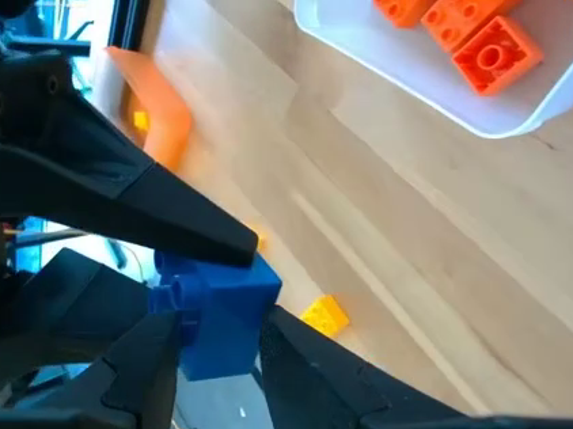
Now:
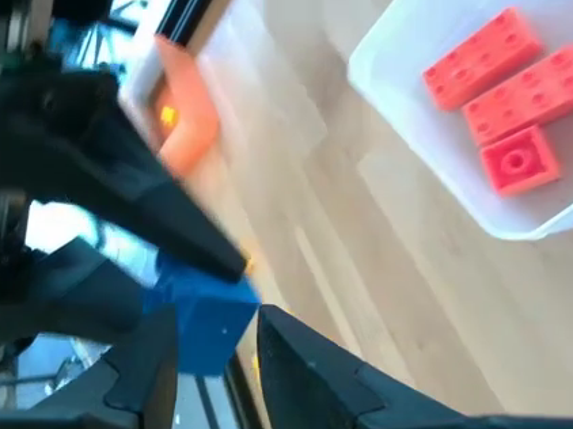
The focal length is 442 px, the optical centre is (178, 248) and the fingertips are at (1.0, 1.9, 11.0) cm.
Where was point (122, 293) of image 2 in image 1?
[126, 301]
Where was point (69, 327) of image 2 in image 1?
[73, 351]
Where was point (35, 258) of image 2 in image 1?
[22, 282]
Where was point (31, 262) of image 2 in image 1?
[18, 288]
